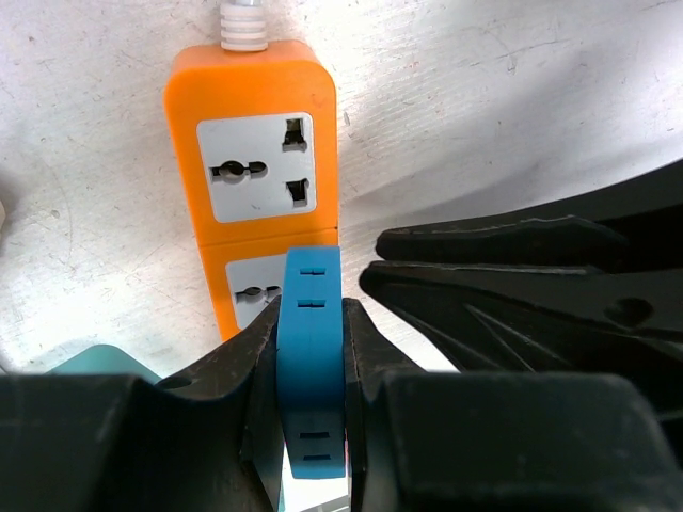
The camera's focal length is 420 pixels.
Does the gap between the lens and the surface at (217, 120) exceed 9 in?
Nope.
Does the gap between the lens and the surface at (227, 318) exceed 10 in?
Nope.
Does the gap between the lens and the blue plug at (310, 280) exceed 3 in?
Yep.
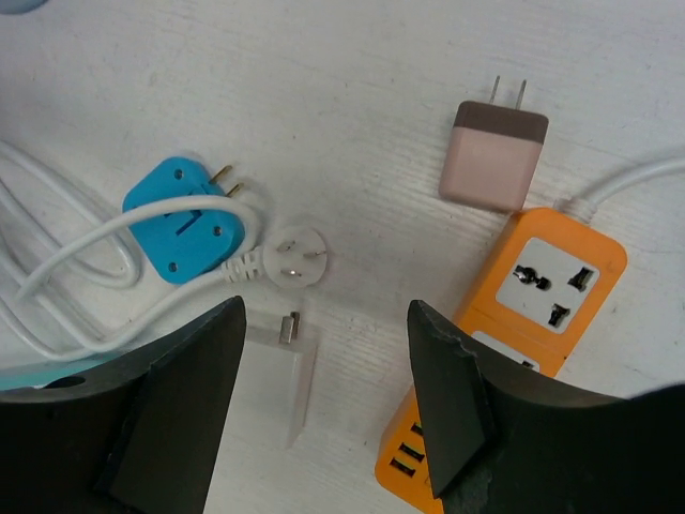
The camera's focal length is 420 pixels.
Does the gap between the lens and the white round three-pin plug at (289, 261) exceed 6 in?
Yep.
Does the gap between the lens and the pink-brown charger at (492, 155) exceed 20 in?
Nope.
Does the gap between the lens and the blue adapter at (188, 229) exceed 6 in?
Yep.
